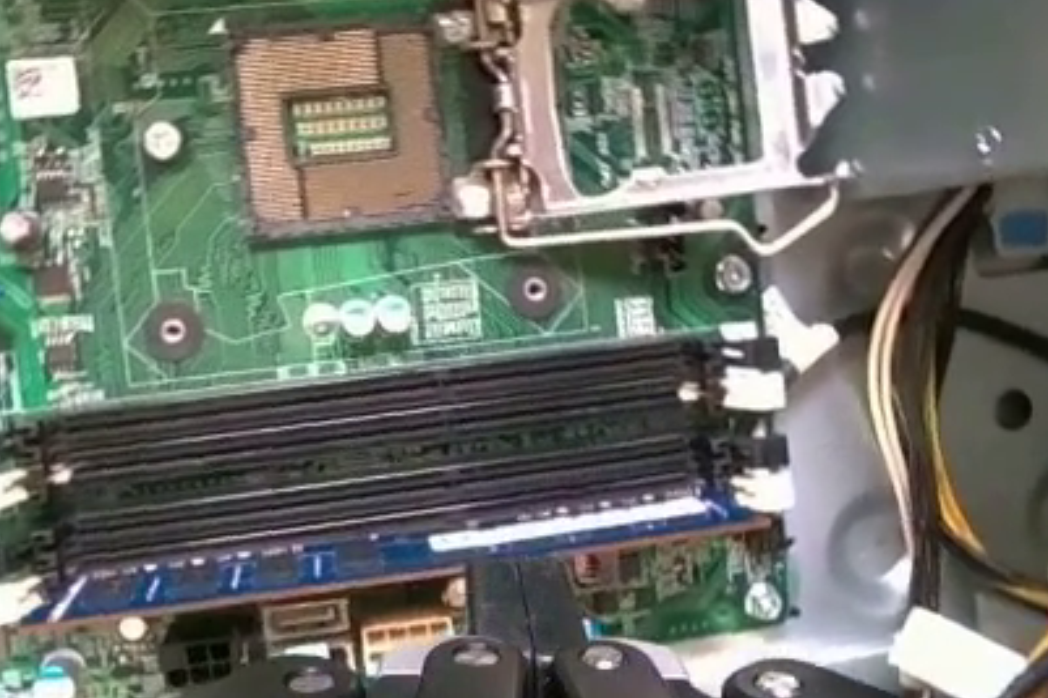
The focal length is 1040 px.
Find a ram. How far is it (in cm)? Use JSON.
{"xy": [388, 565], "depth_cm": 19.2}
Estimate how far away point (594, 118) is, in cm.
21.6
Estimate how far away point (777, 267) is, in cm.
23.2
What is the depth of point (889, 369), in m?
0.228
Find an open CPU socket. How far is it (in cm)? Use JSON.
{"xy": [335, 129], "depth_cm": 20.9}
